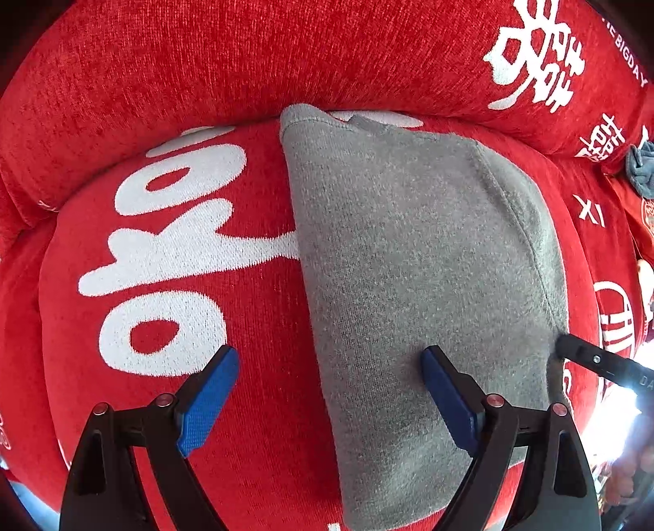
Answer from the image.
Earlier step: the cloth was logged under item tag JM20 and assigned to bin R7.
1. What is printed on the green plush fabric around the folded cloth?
The fabric is red, with white lettering and designs.
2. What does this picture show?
A folded gray cloth lies on red plush fabric with white lettering, with black gripper fingers with blue pads in the foreground.
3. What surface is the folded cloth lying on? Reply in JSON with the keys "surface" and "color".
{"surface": "plush fabric with white lettering", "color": "red"}
4. From the camera's point of view, is the gray fleece garment at pixel 409,266 more than 0.07 metres away?
Yep.
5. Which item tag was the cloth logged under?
JM20
6. Find which of the surface at 377,76 and the surface at 507,308 lies farther from the camera. Reply in plain English.
Comparing the surface at 377,76 with the surface at 507,308, the object at greater depth is the surface at 377,76.
